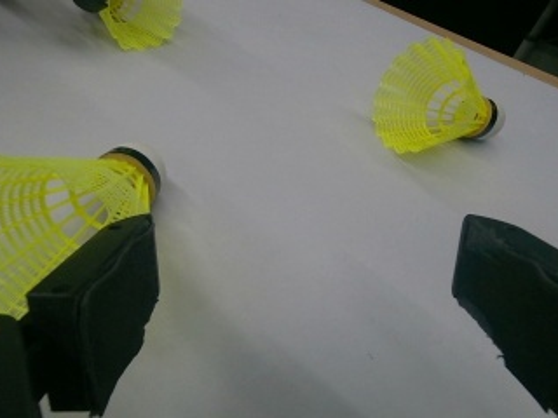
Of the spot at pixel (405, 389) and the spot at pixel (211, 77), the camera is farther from the spot at pixel (211, 77).
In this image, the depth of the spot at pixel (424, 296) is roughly 15.9 cm.
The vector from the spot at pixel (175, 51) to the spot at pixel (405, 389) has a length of 25.1 cm.
